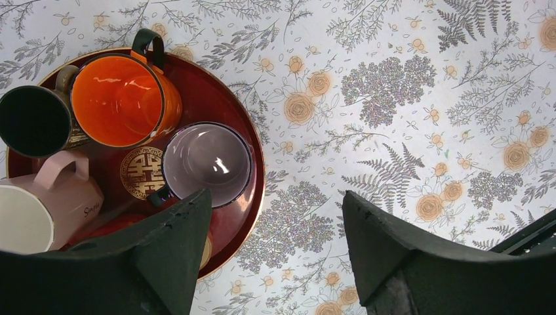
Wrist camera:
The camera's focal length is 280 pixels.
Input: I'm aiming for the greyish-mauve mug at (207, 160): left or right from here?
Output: Easy: left.
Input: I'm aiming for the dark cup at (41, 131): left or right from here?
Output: Easy: left.
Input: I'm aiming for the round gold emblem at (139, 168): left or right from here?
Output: Easy: left.
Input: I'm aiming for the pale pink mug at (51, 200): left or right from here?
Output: Easy: left.
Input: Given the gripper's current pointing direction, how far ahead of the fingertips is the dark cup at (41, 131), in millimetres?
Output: 114 millimetres in the pointing direction.
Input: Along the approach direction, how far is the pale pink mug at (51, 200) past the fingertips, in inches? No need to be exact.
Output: The pale pink mug at (51, 200): 2 inches.
